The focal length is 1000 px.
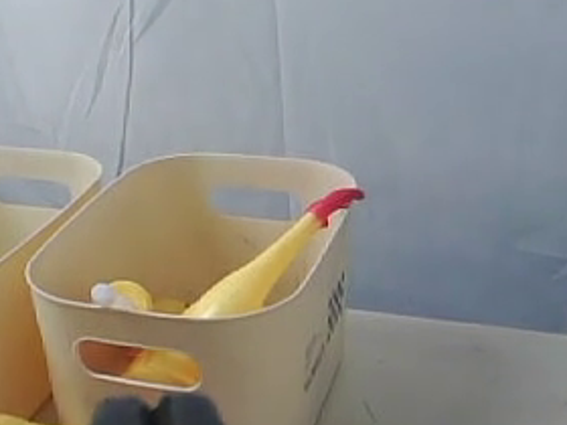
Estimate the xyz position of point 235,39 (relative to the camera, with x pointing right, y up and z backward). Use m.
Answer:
(-0.045, 0.163, -0.939)

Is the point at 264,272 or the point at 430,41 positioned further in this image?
the point at 430,41

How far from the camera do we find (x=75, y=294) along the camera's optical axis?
0.67 meters

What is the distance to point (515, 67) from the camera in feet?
2.81

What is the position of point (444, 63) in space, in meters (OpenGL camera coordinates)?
(0.135, 0.127, -0.876)

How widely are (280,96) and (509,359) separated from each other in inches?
12.71

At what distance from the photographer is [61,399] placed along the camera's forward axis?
0.62m

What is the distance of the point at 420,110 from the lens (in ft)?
2.95

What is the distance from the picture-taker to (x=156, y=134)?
3.329 feet

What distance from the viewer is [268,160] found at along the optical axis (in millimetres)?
771

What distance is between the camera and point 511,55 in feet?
2.80

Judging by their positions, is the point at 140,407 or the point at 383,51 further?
the point at 383,51

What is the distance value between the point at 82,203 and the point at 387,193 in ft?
1.08

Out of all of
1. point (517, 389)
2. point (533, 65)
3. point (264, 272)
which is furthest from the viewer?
point (533, 65)

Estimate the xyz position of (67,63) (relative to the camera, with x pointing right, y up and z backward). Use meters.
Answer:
(-0.225, 0.156, -1.025)

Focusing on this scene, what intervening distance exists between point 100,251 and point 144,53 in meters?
0.33

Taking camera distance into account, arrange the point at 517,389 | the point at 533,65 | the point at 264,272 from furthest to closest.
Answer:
the point at 533,65, the point at 517,389, the point at 264,272

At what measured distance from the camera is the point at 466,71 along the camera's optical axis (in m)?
0.87

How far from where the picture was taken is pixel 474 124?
888 millimetres

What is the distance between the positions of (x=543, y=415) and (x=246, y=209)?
0.902ft

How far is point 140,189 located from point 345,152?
246 mm

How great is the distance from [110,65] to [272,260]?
1.373ft

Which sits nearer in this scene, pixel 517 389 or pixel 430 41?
pixel 517 389
